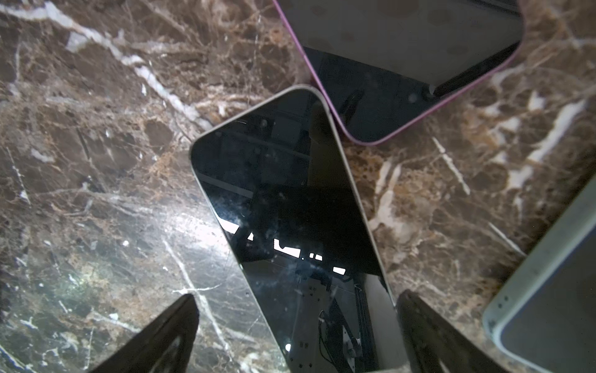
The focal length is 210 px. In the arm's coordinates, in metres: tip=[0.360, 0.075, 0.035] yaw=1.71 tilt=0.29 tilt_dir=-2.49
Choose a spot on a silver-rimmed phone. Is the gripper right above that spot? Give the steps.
Silver-rimmed phone: pixel (290, 209)
Spot straight below the gripper: (299, 281)
Offset right in the image ≈ -0.004 m
Offset up in the image ≈ 0.038 m
Image right, in the arm's axes = (cos(yaw), sin(yaw)) = (cos(1.71), sin(1.71)) = (-0.139, 0.990)
Image up, in the arm's axes = (-sin(yaw), cos(yaw)) = (-0.990, -0.139)
Move = offset right × image right + offset up × image up = -0.004 × (-0.139, 0.990) + 0.038 × (-0.990, -0.139) = (-0.037, -0.009) m
New position = tip + move = (0.360, 0.075) + (-0.037, -0.009) = (0.323, 0.066) m
Distance to move = √((-0.037)² + (-0.009)²) = 0.038 m
Lined up (within 0.02 m)? 0.038 ≥ 0.02, so no
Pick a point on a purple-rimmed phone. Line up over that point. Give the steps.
Purple-rimmed phone: pixel (403, 64)
Spot straight below the gripper: (299, 281)
Offset right in the image ≈ 0.041 m
Offset up in the image ≈ 0.095 m
Image right, in the arm's axes = (cos(yaw), sin(yaw)) = (cos(1.71), sin(1.71)) = (-0.139, 0.990)
Image up, in the arm's axes = (-sin(yaw), cos(yaw)) = (-0.990, -0.139)
Move = offset right × image right + offset up × image up = 0.041 × (-0.139, 0.990) + 0.095 × (-0.990, -0.139) = (-0.100, 0.027) m
New position = tip + move = (0.360, 0.075) + (-0.100, 0.027) = (0.260, 0.102) m
Distance to move = √((-0.100)² + 0.027²) = 0.104 m
Lined up to begin with (within 0.02 m)? 0.104 ≥ 0.02, so no
